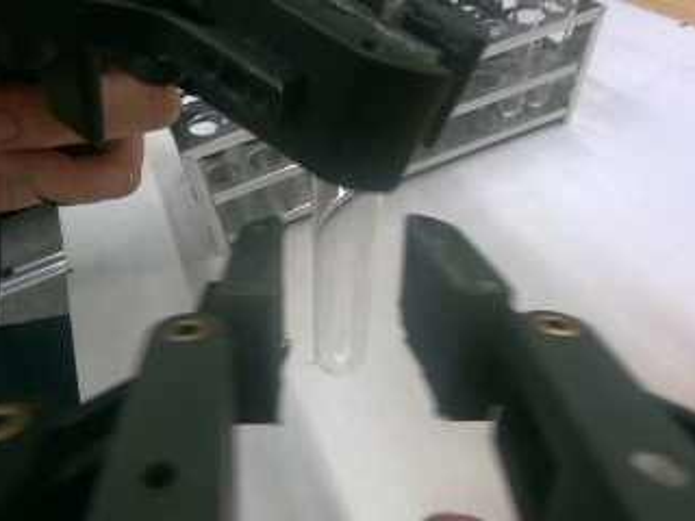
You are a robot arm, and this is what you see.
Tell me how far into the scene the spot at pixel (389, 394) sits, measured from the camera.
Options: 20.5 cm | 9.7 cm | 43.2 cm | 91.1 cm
20.5 cm
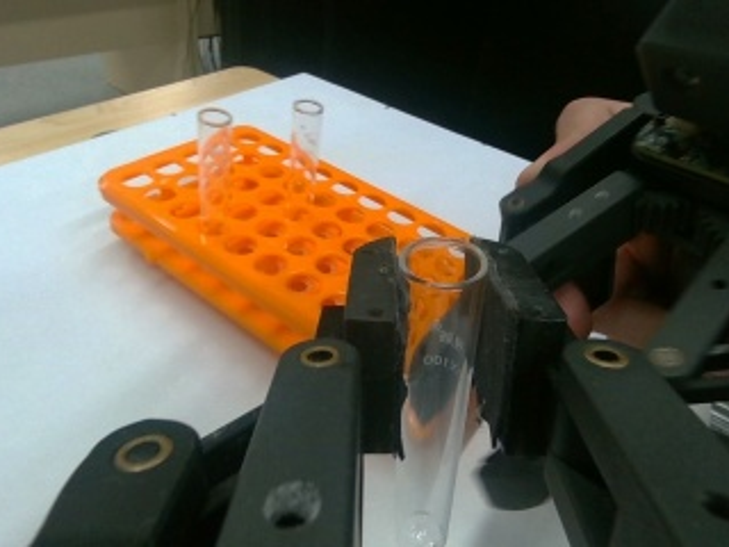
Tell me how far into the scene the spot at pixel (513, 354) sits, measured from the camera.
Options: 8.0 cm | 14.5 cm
8.0 cm
